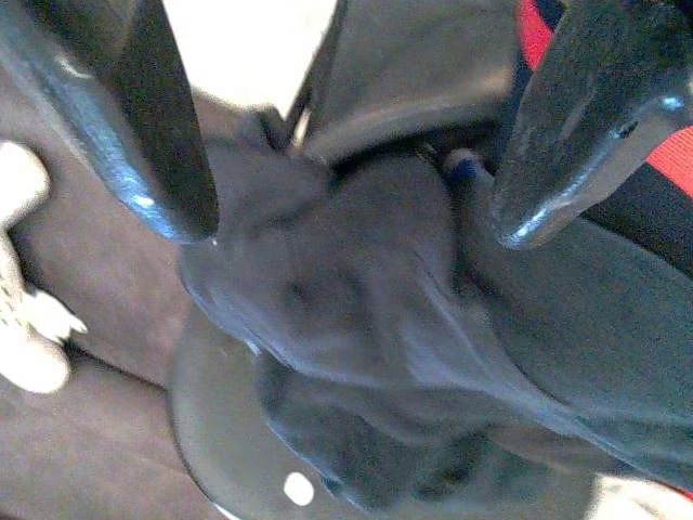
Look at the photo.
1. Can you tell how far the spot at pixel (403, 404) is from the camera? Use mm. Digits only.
210
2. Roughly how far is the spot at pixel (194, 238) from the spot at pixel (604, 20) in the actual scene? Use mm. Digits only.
85
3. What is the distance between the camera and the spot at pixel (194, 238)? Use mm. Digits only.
98
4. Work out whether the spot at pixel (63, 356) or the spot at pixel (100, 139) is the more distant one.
spot at pixel (63, 356)
